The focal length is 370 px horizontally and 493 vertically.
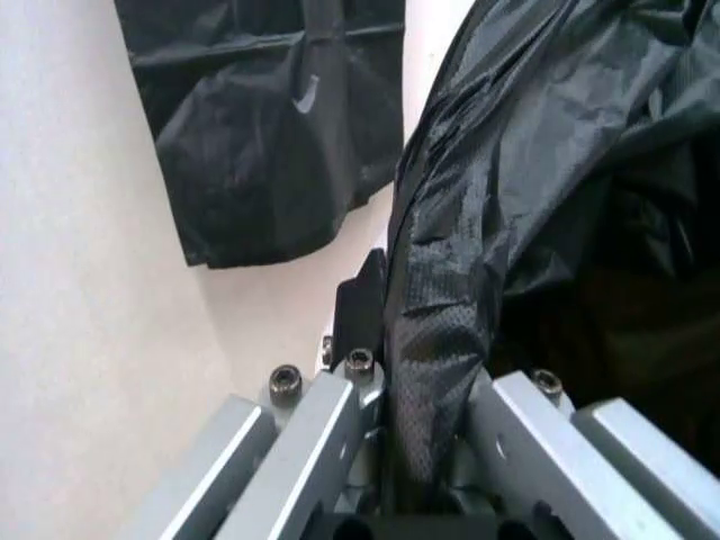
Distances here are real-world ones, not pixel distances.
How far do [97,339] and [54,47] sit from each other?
8.17 inches

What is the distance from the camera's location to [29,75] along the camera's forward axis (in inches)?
10.88

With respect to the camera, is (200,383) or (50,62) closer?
(50,62)

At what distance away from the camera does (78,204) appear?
0.32m

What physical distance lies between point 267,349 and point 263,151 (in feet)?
0.84

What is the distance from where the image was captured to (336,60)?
0.34 m

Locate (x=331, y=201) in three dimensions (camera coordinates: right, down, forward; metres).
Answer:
(-0.026, -0.050, 0.345)

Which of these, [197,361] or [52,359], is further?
[197,361]

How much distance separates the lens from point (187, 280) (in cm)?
40.3

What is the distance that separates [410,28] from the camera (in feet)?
1.44

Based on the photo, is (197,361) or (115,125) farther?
(197,361)

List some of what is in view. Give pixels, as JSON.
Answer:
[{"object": "film", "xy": [450, 281]}]

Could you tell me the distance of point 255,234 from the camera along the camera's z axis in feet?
1.05

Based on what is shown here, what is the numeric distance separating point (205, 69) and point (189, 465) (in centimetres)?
26.5

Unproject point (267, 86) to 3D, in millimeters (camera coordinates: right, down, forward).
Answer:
(-72, -110, 285)

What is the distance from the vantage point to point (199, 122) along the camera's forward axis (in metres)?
0.28

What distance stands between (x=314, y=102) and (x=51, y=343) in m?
0.31

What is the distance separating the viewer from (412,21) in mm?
439
